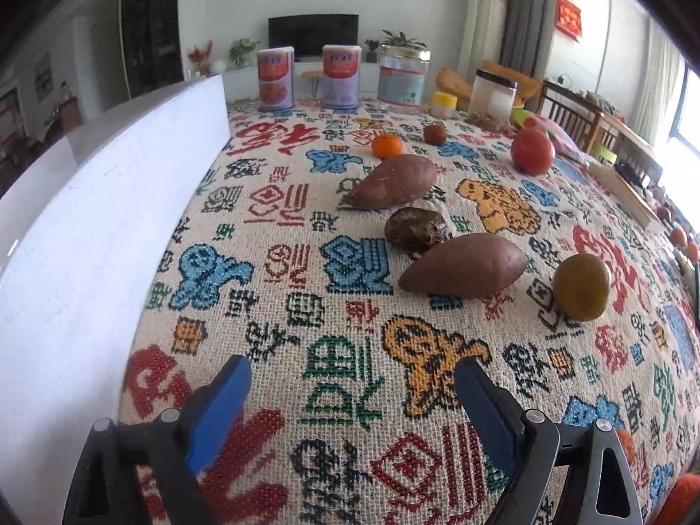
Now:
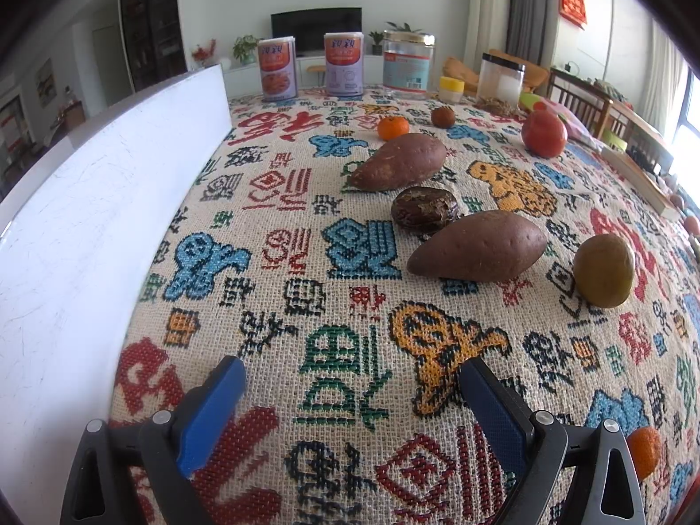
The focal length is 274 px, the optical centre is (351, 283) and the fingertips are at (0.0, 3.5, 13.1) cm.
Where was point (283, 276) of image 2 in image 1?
[285, 289]
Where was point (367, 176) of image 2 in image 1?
[362, 196]
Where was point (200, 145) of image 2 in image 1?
[200, 155]
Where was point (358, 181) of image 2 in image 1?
[354, 200]
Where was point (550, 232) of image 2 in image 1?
[532, 250]
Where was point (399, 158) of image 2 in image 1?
[393, 179]
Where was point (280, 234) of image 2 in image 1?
[281, 249]
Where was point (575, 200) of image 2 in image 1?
[558, 218]
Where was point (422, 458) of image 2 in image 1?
[412, 454]
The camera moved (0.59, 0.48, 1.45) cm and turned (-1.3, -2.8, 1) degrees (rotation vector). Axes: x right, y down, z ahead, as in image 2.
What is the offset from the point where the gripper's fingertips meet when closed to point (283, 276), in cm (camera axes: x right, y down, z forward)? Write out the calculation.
In image 1: (285, 289)
Lens distortion: small
Without the rotation = (285, 289) rotated by (1.3, 2.8, -1) degrees = (299, 284)
Parallax in x = 299 - 283 = 16 px
Pixels from centre = 299 - 351 = -52 px
Depth = (focal length * move right - pixels from centre * move ahead) / parallax = (274 * 0.59 - (-52) * 1.45) / 16 = (161.66 - (-75.4)) / 16 = 237.06 / 16 = 14.8 cm
Right of the camera = (x - centre x) * depth / focal length = (283 - 351) * 14.8 / 274 = -3.7 cm
Down from the camera = (y - centre y) * depth / focal length = (276 - 283) * 14.8 / 274 = -0.4 cm
Offset = (right, down, depth) - fingertips = (-3.7, -0.4, 14.8) - (0.0, 3.5, 13.1) = (-3.7, -3.9, 1.7) cm
Between the fingers? no
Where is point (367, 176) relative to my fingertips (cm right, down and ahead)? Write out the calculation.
In image 1: (362, 196)
Lens distortion: too large to triangulate
Estimated depth ≈ 17.7 cm
Right of the camera ≈ 1.1 cm
Down from the camera ≈ -7.3 cm
Offset = (right, down, depth) - fingertips = (1.1, -7.3, 17.7) - (0.0, 3.5, 13.1) = (1.1, -10.8, 4.6) cm
Between the fingers? no
